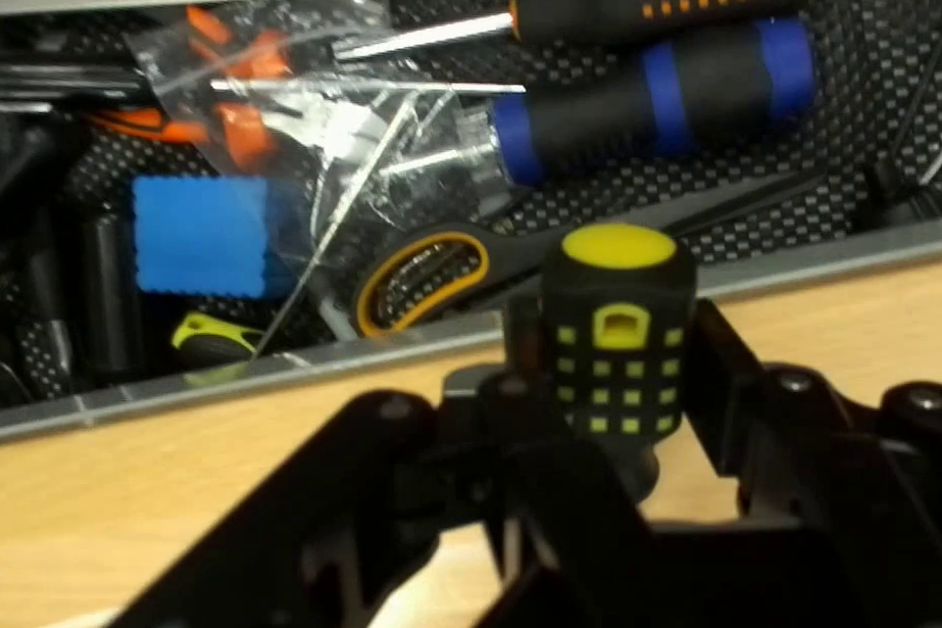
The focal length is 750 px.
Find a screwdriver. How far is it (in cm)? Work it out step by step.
Position in the image: (720, 82)
Opposite edges: (467, 164), (812, 51)
Span in the image = √((812 − 467)² + (164 − 51)²) = 363 px
Physical span ≈ 13.7 cm
Depth = focal length × physical span ÷ span in the image = 750 × 13.7 ÷ 363 = 28.3 cm
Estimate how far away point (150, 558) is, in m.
0.238
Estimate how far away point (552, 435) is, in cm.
10.6
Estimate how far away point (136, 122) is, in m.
0.323
